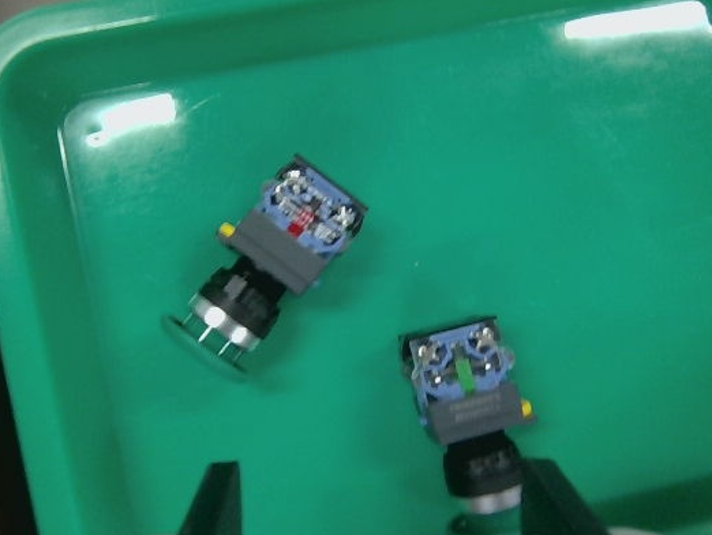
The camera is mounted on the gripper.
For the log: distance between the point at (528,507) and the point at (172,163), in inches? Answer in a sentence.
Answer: The estimated distance from the point at (172,163) to the point at (528,507) is 6.9 inches.
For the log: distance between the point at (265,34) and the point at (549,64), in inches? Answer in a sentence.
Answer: The estimated distance from the point at (549,64) to the point at (265,34) is 4.5 inches.
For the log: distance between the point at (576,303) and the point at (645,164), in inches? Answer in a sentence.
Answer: The estimated distance from the point at (645,164) to the point at (576,303) is 2.5 inches.
